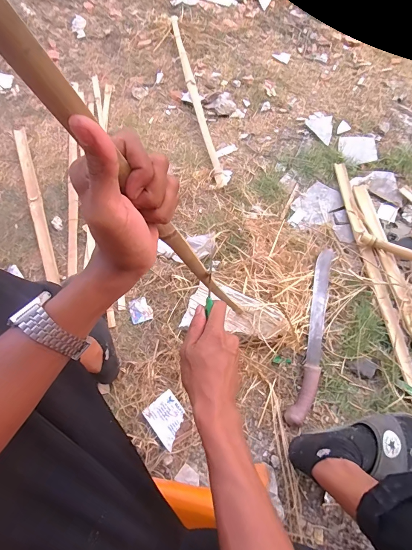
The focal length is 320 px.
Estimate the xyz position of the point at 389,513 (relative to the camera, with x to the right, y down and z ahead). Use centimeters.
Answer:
(23.0, 29.8, 39.6)

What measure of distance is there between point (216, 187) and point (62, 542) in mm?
801

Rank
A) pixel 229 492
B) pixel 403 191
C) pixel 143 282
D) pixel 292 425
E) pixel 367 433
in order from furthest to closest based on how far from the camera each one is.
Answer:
1. pixel 403 191
2. pixel 143 282
3. pixel 292 425
4. pixel 367 433
5. pixel 229 492

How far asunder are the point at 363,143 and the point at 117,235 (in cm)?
97.9

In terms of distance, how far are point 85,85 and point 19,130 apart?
0.265m

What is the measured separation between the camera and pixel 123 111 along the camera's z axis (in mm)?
1034

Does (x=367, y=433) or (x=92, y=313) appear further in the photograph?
(x=367, y=433)

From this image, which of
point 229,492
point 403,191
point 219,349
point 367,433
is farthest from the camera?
point 403,191

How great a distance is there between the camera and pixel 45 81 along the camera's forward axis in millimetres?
151

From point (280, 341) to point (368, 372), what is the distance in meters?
0.199

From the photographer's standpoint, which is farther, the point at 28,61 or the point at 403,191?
the point at 403,191

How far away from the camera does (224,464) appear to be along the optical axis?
303 mm

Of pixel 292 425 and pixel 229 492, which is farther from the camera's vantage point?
pixel 292 425

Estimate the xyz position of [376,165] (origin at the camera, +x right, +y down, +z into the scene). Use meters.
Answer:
(0.494, -0.318, 0.919)

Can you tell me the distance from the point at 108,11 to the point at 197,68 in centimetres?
45.9

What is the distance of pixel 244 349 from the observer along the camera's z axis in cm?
70.8

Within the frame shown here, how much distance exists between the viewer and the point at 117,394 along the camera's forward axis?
68.2 cm

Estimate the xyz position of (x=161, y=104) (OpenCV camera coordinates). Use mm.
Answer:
(-149, -565, 1052)

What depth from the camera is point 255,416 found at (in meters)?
0.666

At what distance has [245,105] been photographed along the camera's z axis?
1047 mm

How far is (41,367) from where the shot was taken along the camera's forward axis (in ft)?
0.797

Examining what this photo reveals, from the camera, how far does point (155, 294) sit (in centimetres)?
78.6

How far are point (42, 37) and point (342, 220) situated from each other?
1.235 m
